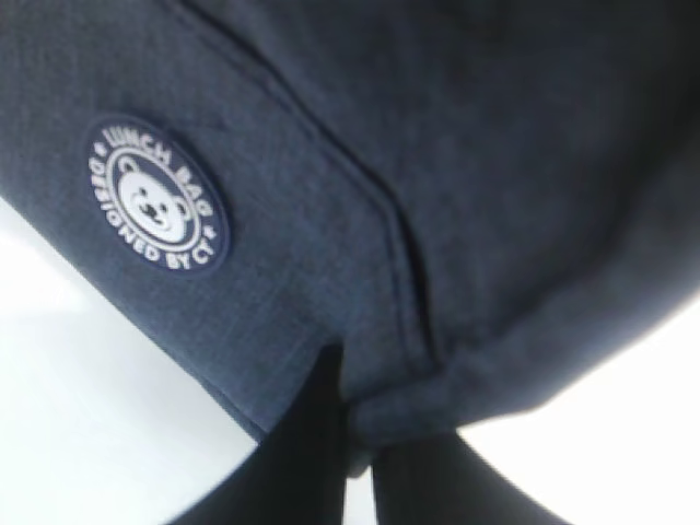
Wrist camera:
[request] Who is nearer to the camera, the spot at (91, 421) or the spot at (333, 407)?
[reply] the spot at (333, 407)
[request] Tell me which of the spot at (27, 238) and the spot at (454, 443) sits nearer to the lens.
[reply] the spot at (454, 443)
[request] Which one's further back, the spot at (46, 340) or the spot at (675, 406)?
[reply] the spot at (675, 406)
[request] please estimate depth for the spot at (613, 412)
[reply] ~19.5 cm
